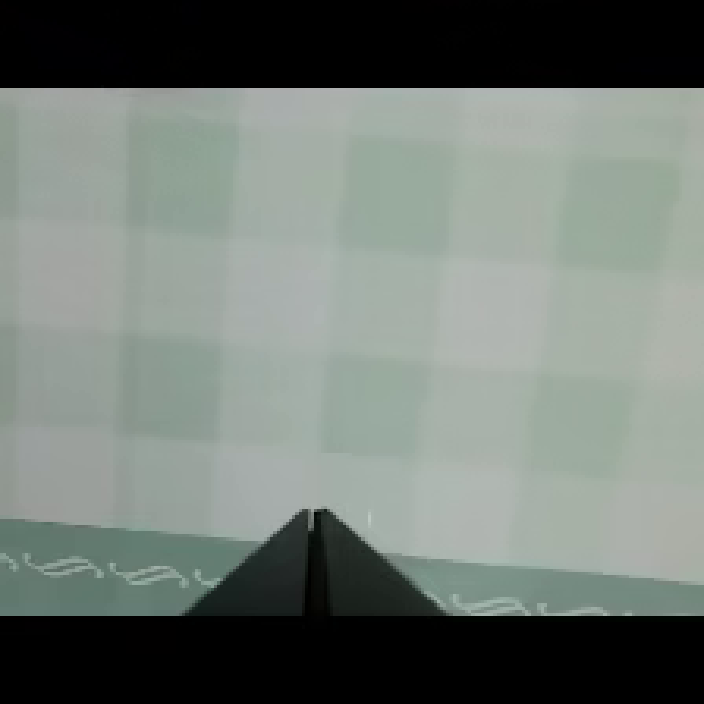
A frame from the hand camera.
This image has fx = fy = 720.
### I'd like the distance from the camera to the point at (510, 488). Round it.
29 cm

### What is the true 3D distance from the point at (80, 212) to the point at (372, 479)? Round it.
15 cm

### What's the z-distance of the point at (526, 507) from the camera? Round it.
29 cm

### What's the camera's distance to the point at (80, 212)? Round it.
27 cm

